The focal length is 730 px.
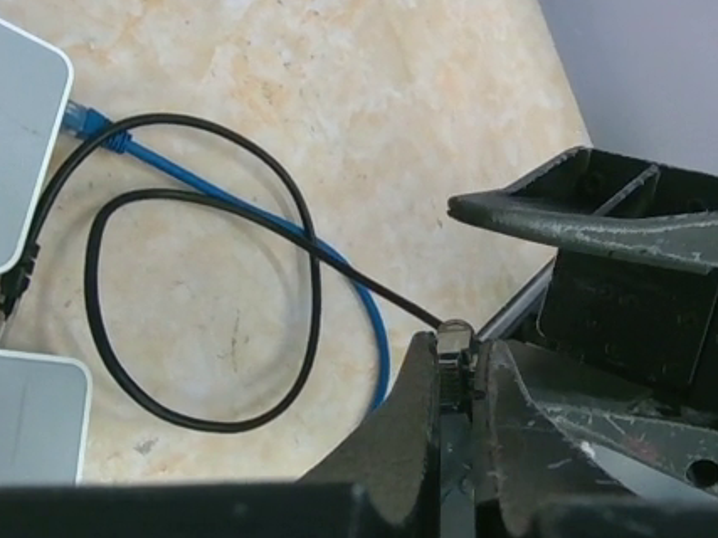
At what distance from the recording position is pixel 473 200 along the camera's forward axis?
0.15 metres

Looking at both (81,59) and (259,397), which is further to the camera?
(259,397)

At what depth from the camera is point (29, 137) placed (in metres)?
0.32

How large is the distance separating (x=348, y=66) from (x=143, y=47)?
0.482 ft

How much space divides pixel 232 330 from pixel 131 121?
0.373 feet

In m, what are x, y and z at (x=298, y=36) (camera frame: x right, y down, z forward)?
(-0.036, -0.146, 0.462)

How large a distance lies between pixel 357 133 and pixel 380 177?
33 millimetres

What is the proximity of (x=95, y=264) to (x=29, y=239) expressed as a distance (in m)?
0.03

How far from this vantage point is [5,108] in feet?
1.02

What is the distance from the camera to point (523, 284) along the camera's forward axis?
0.59m

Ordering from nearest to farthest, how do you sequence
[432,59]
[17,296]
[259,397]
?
1. [17,296]
2. [259,397]
3. [432,59]

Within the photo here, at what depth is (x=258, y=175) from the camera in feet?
1.38

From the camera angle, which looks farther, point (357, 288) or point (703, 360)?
point (357, 288)

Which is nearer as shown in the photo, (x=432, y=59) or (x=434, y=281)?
(x=434, y=281)

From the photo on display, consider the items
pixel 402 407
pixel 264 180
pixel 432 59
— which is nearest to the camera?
pixel 402 407

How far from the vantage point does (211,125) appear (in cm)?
39.7

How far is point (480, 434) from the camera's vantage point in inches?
3.65

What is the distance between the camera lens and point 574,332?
0.685ft

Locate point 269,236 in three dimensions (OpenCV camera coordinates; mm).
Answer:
(-48, -18, 418)

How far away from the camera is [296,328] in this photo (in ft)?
1.38

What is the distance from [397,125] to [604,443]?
0.38 m

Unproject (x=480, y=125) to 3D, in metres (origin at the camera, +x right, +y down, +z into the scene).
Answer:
(0.100, -0.118, 0.586)

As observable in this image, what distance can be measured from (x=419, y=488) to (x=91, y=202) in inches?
12.18
